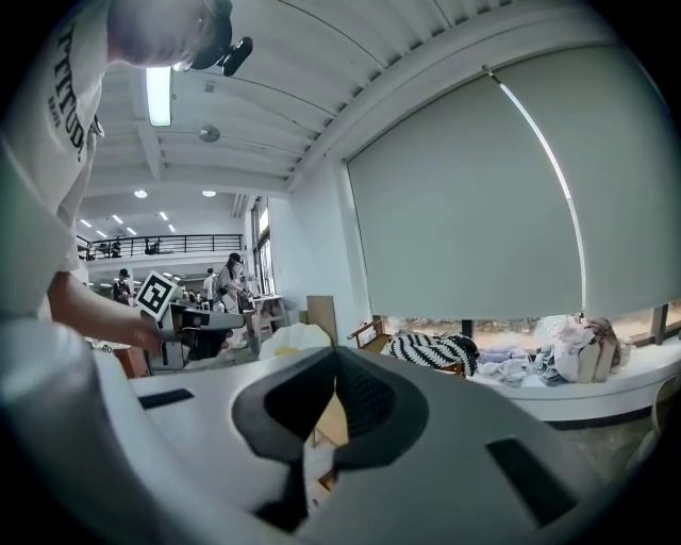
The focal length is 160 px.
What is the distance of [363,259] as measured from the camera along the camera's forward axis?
1662 mm

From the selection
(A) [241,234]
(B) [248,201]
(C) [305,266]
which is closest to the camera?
(C) [305,266]

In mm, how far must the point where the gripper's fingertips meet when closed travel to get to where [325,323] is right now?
1908

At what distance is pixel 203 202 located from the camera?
16.652 feet

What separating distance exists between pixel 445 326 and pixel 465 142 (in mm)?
1445

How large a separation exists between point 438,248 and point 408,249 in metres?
0.259

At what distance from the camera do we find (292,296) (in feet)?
8.615

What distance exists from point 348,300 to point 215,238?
21.649 feet

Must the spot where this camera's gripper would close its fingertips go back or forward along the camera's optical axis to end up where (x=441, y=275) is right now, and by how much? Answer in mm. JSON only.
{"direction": "forward", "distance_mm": 965}

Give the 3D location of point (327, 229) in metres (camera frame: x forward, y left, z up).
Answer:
(1.776, 0.144, 0.420)

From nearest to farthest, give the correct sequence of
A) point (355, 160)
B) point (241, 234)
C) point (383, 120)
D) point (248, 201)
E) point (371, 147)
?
1. point (383, 120)
2. point (371, 147)
3. point (355, 160)
4. point (248, 201)
5. point (241, 234)

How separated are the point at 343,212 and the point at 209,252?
636.7 cm

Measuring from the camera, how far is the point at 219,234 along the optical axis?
5.514 m

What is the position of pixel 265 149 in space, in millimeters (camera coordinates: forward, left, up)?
(1631, 928, 1459)

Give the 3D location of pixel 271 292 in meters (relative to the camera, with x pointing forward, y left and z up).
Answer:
(4.269, 1.911, -0.720)

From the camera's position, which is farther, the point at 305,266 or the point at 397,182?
the point at 305,266

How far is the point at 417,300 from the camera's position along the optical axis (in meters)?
1.223

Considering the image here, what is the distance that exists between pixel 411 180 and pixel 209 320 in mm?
1490

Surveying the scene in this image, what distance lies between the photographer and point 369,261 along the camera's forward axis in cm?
160.3

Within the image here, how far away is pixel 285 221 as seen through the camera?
2.633 m

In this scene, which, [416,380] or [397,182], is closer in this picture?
[416,380]

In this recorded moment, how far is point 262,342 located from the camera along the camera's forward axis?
214.1 cm

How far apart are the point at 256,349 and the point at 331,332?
122.3 cm

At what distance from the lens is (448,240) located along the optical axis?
3.311ft

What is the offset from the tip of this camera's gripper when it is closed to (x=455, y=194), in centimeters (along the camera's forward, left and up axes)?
(82.2, -82.3, 56.2)

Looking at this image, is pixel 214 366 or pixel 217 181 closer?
pixel 214 366

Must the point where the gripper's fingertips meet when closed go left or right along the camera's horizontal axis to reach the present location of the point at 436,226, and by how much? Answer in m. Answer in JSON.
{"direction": "right", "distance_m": 0.725}
